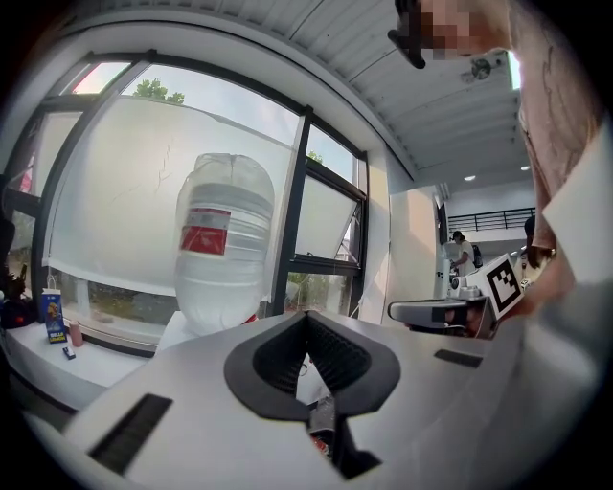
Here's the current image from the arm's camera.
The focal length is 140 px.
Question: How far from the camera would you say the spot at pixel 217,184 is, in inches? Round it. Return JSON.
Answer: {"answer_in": 11}

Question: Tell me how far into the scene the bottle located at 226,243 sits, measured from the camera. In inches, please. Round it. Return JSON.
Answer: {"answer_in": 11}

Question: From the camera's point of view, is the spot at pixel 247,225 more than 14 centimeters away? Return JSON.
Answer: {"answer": true}

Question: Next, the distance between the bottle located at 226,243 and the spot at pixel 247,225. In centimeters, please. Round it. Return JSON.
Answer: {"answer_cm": 6}

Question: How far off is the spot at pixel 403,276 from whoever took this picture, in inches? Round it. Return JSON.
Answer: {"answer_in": 43}

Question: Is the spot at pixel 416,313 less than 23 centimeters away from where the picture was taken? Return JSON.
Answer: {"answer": true}

